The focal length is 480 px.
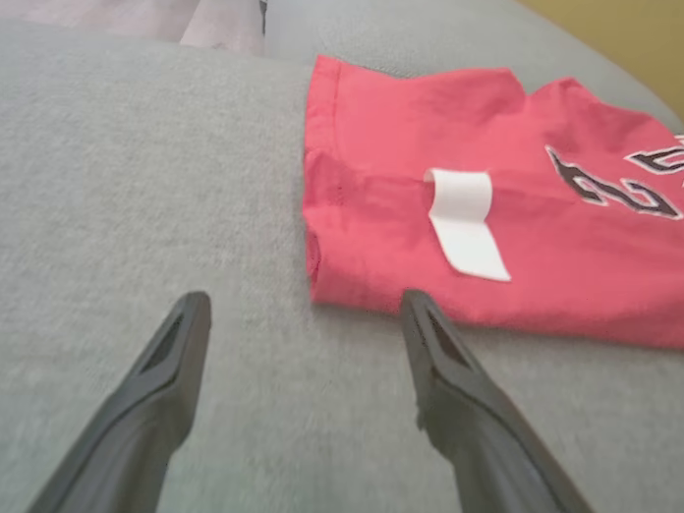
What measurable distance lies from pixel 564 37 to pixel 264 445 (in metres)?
0.900

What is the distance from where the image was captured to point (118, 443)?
0.066 meters

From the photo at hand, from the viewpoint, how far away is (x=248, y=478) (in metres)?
0.122

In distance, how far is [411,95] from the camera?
0.306 m

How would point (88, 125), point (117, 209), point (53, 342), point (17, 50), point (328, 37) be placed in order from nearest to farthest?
point (53, 342) < point (117, 209) < point (88, 125) < point (17, 50) < point (328, 37)

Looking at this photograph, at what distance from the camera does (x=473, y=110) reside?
31.7 cm

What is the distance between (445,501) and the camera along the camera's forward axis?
0.432 ft

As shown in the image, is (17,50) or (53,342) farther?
(17,50)

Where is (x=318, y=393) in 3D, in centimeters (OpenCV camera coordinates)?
(-0.7, 4.1, 14.4)

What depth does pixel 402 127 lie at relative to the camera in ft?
0.913

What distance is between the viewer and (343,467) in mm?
131

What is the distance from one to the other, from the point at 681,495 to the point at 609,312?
6.3 cm

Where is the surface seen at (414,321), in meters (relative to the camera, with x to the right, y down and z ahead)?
(0.015, 0.014, 0.101)

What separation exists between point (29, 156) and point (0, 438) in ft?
0.413

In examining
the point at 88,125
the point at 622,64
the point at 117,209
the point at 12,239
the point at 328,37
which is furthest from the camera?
the point at 622,64

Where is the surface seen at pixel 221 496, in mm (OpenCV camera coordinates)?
(-30, 61, 117)

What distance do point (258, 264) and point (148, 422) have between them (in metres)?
0.106

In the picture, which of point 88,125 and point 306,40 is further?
point 306,40

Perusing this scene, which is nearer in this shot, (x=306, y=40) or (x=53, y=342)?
(x=53, y=342)

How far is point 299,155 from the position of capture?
0.788 ft

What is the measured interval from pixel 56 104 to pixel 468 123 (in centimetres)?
23.3

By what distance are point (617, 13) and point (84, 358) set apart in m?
1.112

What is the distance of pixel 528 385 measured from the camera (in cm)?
16.5
